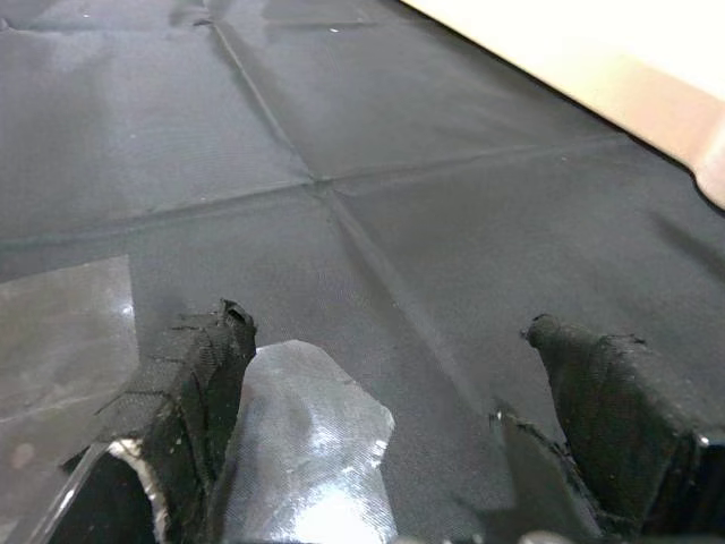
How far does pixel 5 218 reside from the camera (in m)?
0.173

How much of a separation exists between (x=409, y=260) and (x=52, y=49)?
0.261 metres

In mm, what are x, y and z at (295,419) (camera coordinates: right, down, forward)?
(-19, 38, 120)

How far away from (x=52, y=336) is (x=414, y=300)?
0.114 metres

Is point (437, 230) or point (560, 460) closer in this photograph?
point (560, 460)

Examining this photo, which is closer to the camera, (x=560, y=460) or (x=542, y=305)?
(x=560, y=460)

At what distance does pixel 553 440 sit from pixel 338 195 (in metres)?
0.130

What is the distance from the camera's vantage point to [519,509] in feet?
0.360

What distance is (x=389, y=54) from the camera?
315 millimetres

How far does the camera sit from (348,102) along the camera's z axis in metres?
0.265

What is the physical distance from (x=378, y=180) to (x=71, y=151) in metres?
0.140

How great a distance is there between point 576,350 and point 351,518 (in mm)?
62

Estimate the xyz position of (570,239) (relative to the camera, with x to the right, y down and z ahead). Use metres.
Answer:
(0.087, -0.014, 0.197)

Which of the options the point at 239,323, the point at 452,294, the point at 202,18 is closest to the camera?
the point at 239,323

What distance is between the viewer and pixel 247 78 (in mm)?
273

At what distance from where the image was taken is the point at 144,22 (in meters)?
0.314

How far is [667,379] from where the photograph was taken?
0.229ft

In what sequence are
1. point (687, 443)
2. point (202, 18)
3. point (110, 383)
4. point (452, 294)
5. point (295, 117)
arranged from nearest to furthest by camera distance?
point (687, 443), point (110, 383), point (452, 294), point (295, 117), point (202, 18)

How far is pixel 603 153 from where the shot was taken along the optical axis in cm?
25.4

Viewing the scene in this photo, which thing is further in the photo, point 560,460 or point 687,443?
point 560,460

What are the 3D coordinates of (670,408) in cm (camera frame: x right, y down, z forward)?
(4.3, 1.9, 6.5)

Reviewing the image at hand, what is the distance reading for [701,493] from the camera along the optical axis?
61mm

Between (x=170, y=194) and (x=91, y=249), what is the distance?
0.040 metres
